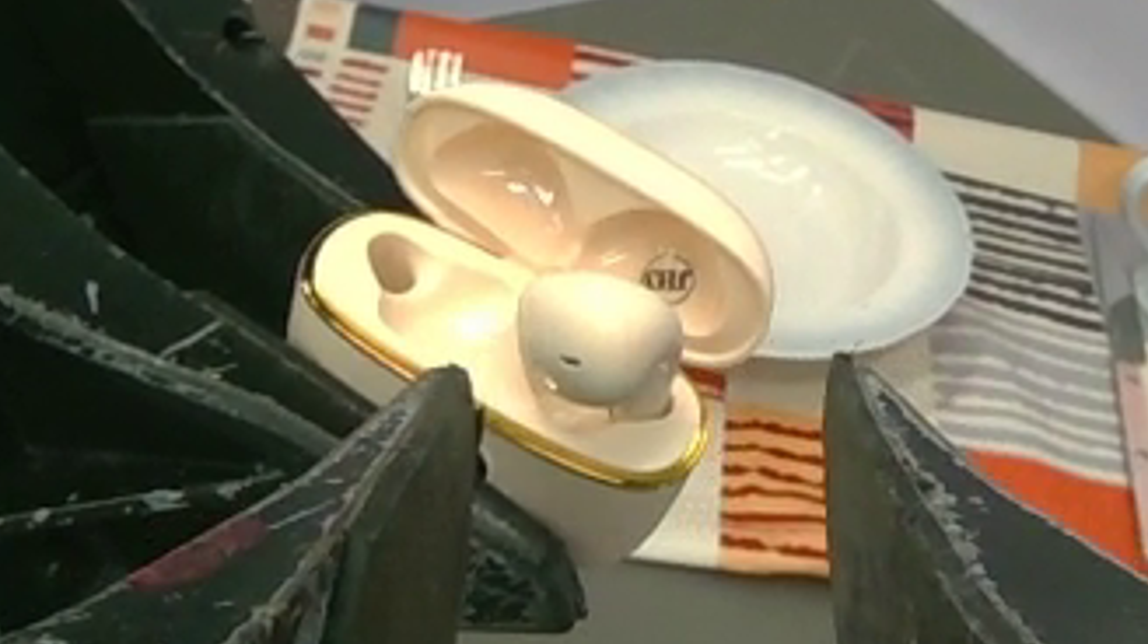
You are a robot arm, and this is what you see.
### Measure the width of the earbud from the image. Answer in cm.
Approximately 1.8 cm

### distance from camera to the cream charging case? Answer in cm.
Approximately 17.4 cm

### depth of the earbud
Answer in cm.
Approximately 15.3 cm

